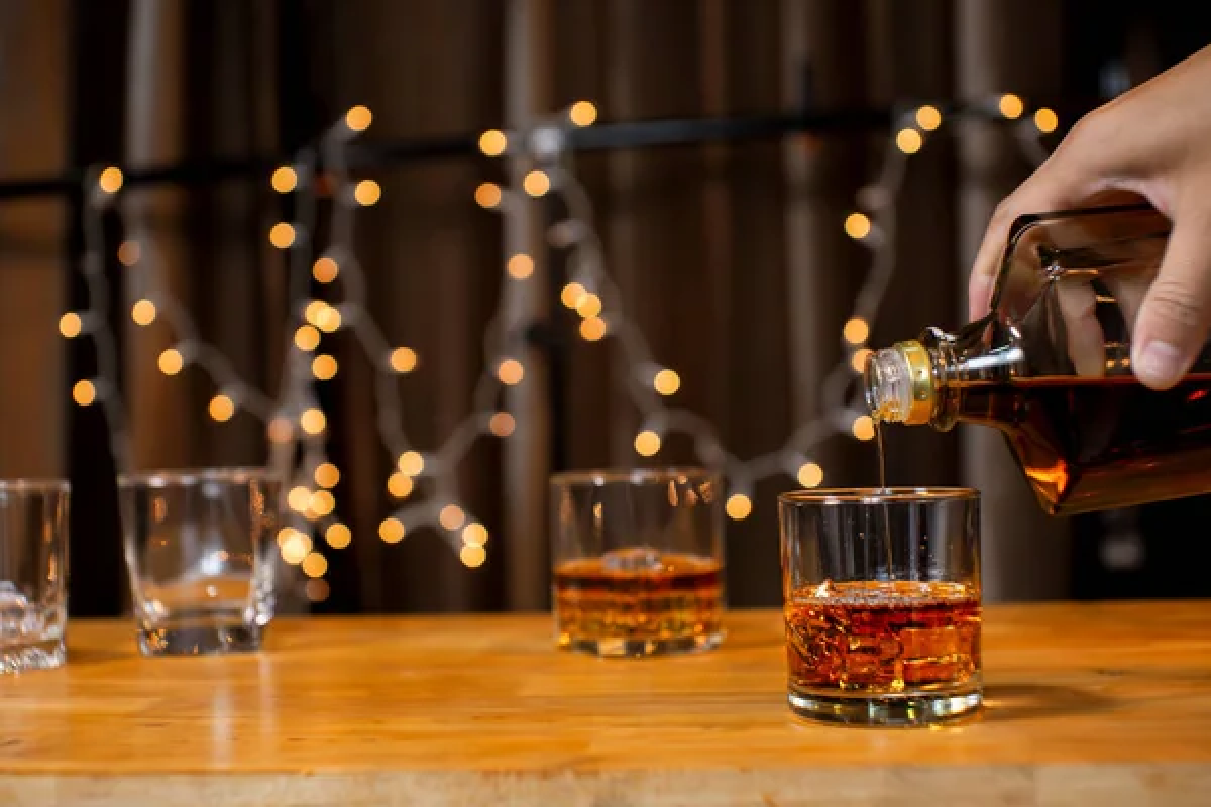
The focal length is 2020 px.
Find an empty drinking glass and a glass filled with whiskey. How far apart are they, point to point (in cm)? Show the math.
Empty drinking glass: pixel (200, 557), depth ~ 101.5 cm
Glass filled with whiskey: pixel (883, 604), depth ~ 80.0 cm
Difference in the image plane ~ 31.3 cm
Depth difference = 101.5 - 80.0 = 21.5 cm
Total distance = sqrt(difference in the image plane**2 + depth difference**2) = sqrt(31.3**2 + 21.5**2) = 38.0 cm
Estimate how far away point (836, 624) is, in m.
0.805
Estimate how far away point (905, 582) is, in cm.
80.7
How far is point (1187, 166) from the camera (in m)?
0.811
